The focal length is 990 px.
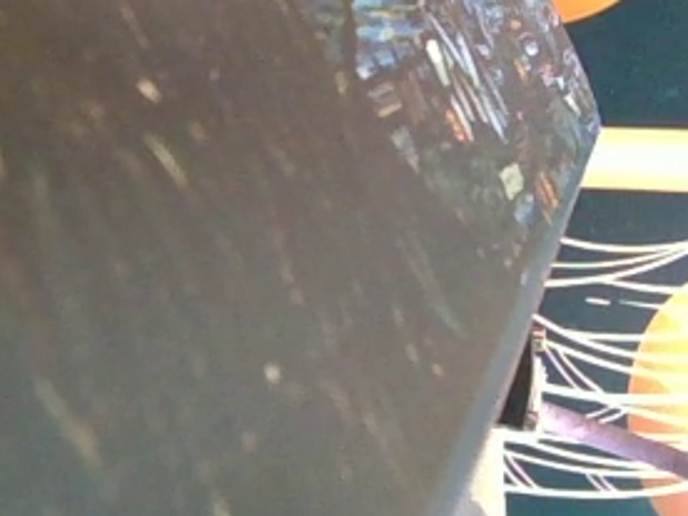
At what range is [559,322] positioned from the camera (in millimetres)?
719

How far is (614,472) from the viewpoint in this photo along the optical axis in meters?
0.73

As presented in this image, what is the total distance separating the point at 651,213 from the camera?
0.71 metres

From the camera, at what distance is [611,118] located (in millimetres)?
706

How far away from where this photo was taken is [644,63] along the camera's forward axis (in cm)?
70.1

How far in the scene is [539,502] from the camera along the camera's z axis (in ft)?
2.41

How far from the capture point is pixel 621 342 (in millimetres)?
718

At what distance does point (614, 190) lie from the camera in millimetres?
710
